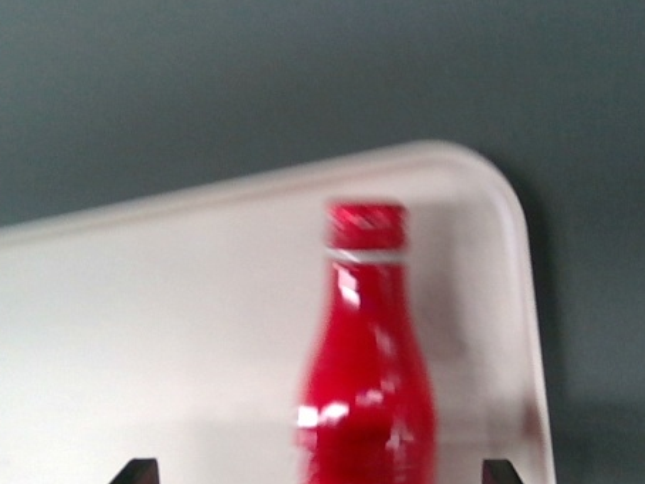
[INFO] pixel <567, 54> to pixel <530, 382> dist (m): 0.13
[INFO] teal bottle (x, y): No teal bottle visible
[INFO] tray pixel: <103, 339>
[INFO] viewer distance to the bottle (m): 0.19
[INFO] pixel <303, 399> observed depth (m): 0.21
